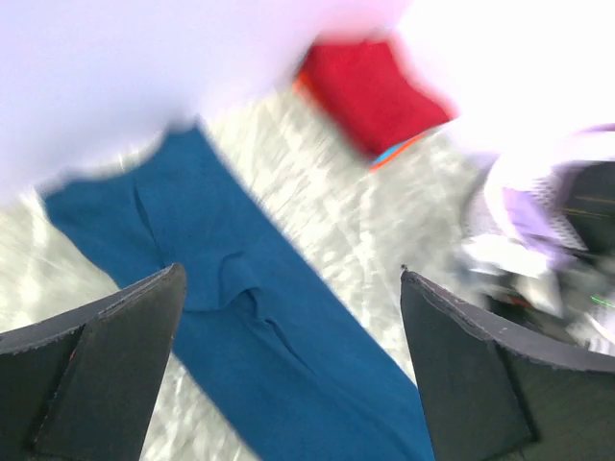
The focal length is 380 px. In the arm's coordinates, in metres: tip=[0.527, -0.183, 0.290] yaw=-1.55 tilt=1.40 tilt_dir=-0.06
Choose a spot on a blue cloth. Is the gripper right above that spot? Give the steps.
Blue cloth: pixel (293, 372)
Going straight down, the gripper lands at: (180, 372)
Offset right in the picture ≈ 0.120 m
Offset up in the picture ≈ 0.009 m
Picture right, in the arm's axes = (cos(yaw), sin(yaw)) = (cos(-1.55), sin(-1.55)) = (0.021, -1.000)
Picture up, in the arm's axes = (-sin(yaw), cos(yaw)) = (1.000, 0.021)
Move = offset right · picture right + offset up · picture up = 0.120 · (0.021, -1.000) + 0.009 · (1.000, 0.021) = (0.012, -0.120) m
Goal = tip + move = (0.527, -0.183) + (0.012, -0.120) = (0.539, -0.303) m
Length of the move = √(0.012² + (-0.120)²) = 0.121 m
Lined up (within 0.02 m)? 0.121 ≥ 0.02, so no
